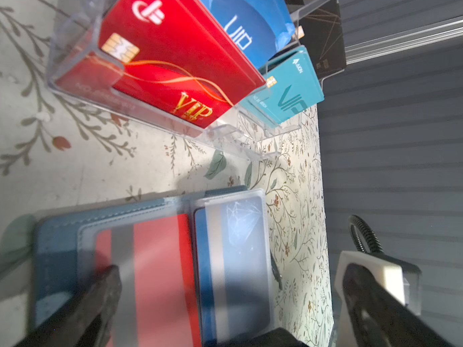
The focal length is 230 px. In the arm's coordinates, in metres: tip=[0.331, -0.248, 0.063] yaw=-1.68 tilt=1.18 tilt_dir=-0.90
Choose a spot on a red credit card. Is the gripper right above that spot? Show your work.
Red credit card: at (159, 261)
Where the gripper would land: (153, 266)
Offset right in the picture: about 0.003 m
Offset up in the picture: about 0.002 m
Picture right, in the arm's axes = (cos(yaw), sin(yaw)) = (cos(-1.68), sin(-1.68)) = (-0.109, -0.994)
Picture up, in the arm's axes = (-sin(yaw), cos(yaw)) = (0.994, -0.109)
Move = offset right * picture right + offset up * picture up = 0.003 * (-0.109, -0.994) + 0.002 * (0.994, -0.109) = (0.002, -0.003) m
Target = tip + move = (0.331, -0.248) + (0.002, -0.003) = (0.333, -0.251) m
Length of the move = sqrt(0.002^2 + (-0.003)^2) = 0.004 m
Lined up (within 0.02 m)? 0.004 < 0.02, so yes
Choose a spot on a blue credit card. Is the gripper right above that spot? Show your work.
Blue credit card: at (235, 253)
Where the gripper would land: (153, 266)
Offset right in the picture: about 0.051 m
Offset up in the picture: about 0.000 m
Picture right, in the arm's axes = (cos(yaw), sin(yaw)) = (cos(-1.68), sin(-1.68)) = (-0.109, -0.994)
Picture up, in the arm's axes = (-sin(yaw), cos(yaw)) = (0.994, -0.109)
Move = offset right * picture right + offset up * picture up = 0.051 * (-0.109, -0.994) + 0.000 * (0.994, -0.109) = (-0.006, -0.051) m
Target = tip + move = (0.331, -0.248) + (-0.006, -0.051) = (0.325, -0.299) m
Length of the move = sqrt((-0.006)^2 + (-0.051)^2) = 0.051 m
Lined up (within 0.02 m)? 0.051 >= 0.02, so no
